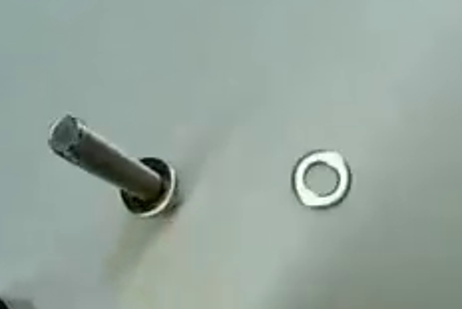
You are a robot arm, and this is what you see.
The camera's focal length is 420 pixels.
1. Tell me how far into the scene the washer @ 321,158 sits, measured from the camera. No need to be exact. Write numbers in words.
One hundred forty-three millimetres.
2. Planning a pinch grasp: is the washer @ 321,158 narrower than the 8 millimetres finger gap? (yes/no)
No.
